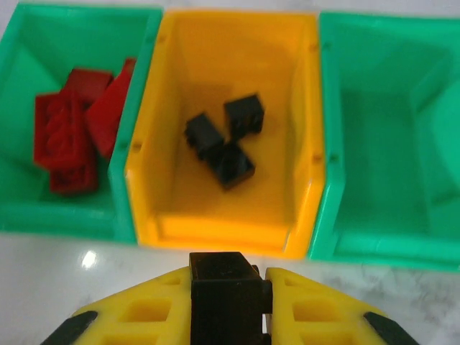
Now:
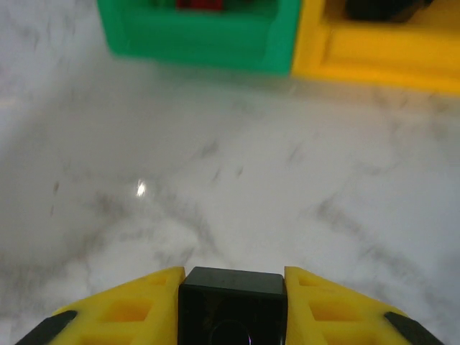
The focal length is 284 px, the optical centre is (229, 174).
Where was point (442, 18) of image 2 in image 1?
[264, 179]
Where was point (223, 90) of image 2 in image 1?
[97, 246]
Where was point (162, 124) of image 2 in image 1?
[41, 283]
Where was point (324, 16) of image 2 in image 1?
[153, 208]
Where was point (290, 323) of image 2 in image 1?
on the gripper
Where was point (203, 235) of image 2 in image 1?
out of view
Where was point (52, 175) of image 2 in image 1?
out of view
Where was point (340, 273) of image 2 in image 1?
out of view
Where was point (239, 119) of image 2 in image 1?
[110, 274]
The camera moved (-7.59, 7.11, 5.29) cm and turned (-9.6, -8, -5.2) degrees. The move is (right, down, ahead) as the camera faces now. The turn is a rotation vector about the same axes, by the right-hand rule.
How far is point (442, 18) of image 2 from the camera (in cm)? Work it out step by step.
Same point in image 1: (264, 179)
Lens distortion: small
With the camera's turn undone = (264, 179) rotated by (9.6, 8, 5.2) degrees = (307, 136)
Parallax in x = 307 − 442 = -135 px
Pixels from centre = 307 − 229 = 78 px
Depth = (focal length × move right − pixels from centre × move ahead) / parallax = (284 × (-7.59) − 78 × 5.29) / (-135) = (-2155.56 − 412.62) / (-135) = -2568.18 / (-135) = 19.0 cm
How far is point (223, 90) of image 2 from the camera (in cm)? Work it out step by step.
Same point in image 1: (97, 246)
Lens distortion: small
With the camera's turn undone = (97, 246) rotated by (9.6, 8, 5.2) degrees = (142, 185)
Parallax in y = 185 − 90 = 95 px
Pixels from centre = 185 − 174 = 11 px
Depth = (focal length × move down − pixels from centre × move ahead) / parallax = (284 × 7.11 − 11 × 5.29) / 95 = (2019.24 − 58.19) / 95 = 1961.05 / 95 = 20.6 cm
